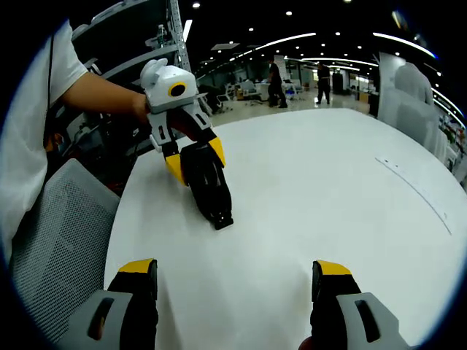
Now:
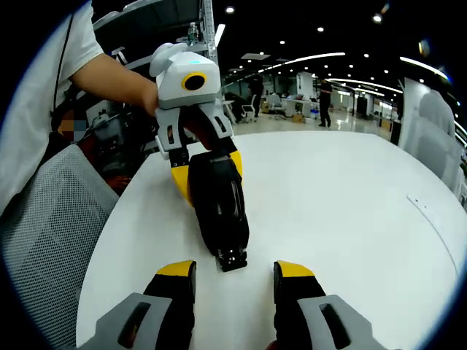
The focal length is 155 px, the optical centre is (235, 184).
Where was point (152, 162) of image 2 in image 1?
[144, 160]
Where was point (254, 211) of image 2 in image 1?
[237, 185]
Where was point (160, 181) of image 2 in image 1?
[156, 173]
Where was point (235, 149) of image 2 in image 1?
[214, 137]
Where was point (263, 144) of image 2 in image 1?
[239, 130]
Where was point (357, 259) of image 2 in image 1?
[327, 209]
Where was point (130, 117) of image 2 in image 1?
[109, 125]
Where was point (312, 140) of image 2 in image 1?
[284, 120]
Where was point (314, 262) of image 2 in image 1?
[289, 214]
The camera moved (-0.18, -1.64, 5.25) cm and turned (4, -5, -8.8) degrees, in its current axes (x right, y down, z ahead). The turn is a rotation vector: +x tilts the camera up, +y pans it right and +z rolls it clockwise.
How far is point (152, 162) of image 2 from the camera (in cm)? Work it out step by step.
Match in image 1: (144, 160)
Lens distortion: too large to triangulate
Estimated depth ≈ 41.7 cm
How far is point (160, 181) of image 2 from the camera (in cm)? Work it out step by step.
Match in image 1: (156, 173)
Lens distortion: too large to triangulate
Estimated depth ≈ 31.1 cm
